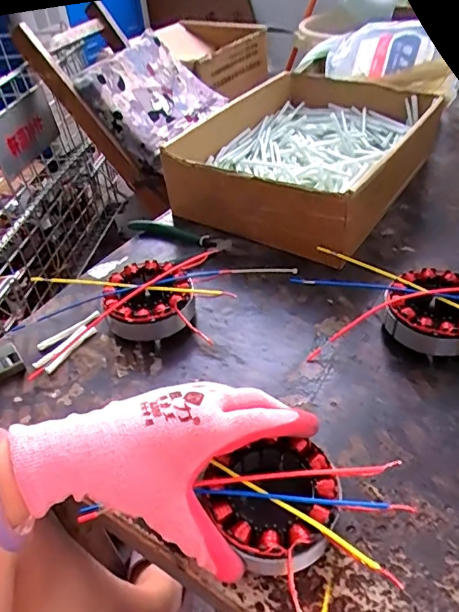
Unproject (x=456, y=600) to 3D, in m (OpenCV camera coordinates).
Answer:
(0.133, 0.173, 0.284)

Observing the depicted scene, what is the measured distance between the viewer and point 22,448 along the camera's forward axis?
0.876 feet

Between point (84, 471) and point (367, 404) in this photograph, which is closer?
point (84, 471)

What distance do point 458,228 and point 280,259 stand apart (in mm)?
218

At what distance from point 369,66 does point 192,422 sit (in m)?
0.688

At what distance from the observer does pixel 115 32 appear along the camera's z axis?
1.153m

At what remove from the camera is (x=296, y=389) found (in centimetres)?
40.4

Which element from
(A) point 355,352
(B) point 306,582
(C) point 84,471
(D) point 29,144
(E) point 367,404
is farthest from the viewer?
(D) point 29,144

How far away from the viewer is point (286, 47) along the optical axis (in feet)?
5.558

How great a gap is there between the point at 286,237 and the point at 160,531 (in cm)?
34.3

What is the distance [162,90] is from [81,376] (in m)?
0.963

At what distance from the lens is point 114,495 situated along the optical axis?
270mm

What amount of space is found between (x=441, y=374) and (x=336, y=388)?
0.090 m

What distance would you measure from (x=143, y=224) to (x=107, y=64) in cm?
73.8

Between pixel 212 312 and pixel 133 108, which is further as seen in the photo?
pixel 133 108

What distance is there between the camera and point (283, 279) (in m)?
0.505

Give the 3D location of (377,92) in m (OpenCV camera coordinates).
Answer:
(0.212, -0.307, 0.695)

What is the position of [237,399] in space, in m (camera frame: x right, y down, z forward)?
(0.005, 0.060, 0.311)

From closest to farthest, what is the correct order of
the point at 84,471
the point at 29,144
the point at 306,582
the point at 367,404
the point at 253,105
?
the point at 84,471
the point at 306,582
the point at 367,404
the point at 253,105
the point at 29,144

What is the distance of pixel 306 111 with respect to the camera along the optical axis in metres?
0.719

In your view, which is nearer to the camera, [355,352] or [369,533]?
[369,533]

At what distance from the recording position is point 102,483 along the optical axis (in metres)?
0.267

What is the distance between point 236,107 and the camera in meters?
0.668
